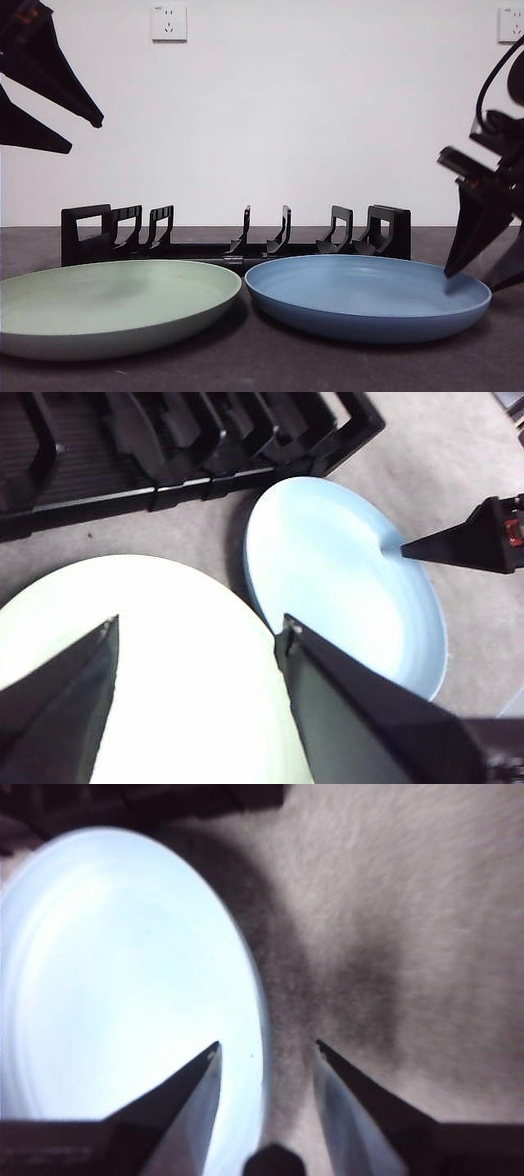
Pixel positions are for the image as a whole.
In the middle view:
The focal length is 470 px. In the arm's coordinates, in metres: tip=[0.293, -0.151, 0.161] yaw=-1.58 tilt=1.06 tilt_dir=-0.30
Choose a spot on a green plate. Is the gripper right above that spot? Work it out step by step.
Green plate: pixel (172, 640)
Going straight down, the gripper lands at: (64, 745)
Error right in the image ≈ 0.056 m
Error up in the image ≈ 0.067 m
Image right, in the arm's axes = (cos(yaw), sin(yaw)) = (cos(-1.58), sin(-1.58)) = (-0.009, -1.000)
Image up, in the arm's axes = (-sin(yaw), cos(yaw)) = (1.000, -0.009)
Move = error right · image right + error up · image up = 0.056 · (-0.009, -1.000) + 0.067 · (1.000, -0.009) = (0.066, -0.057) m
Target = tip + move = (0.293, -0.151) + (0.066, -0.057) = (0.359, -0.208) m
Distance to move = √(0.066² + (-0.057)²) = 0.087 m
Lined up (within 0.02 m)? 0.087 ≥ 0.02, so no
